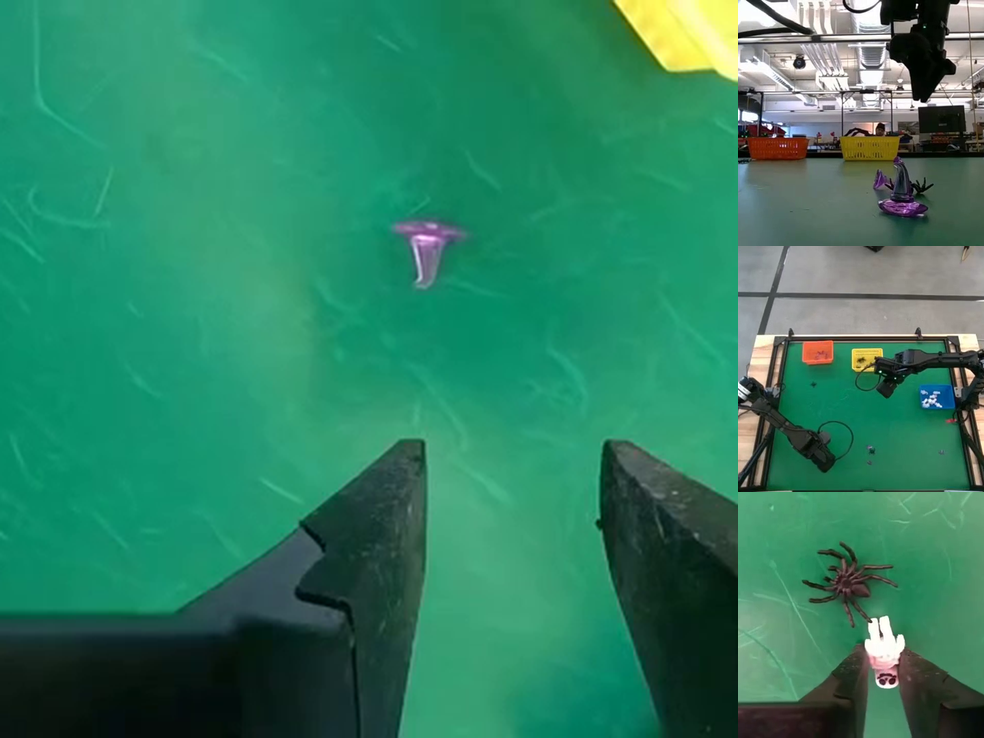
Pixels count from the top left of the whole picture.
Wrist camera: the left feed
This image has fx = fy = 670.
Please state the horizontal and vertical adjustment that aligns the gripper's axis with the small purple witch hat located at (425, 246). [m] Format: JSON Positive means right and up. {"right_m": -0.025, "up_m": 0.014}
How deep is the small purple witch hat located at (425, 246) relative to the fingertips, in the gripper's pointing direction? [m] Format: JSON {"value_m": 0.126}
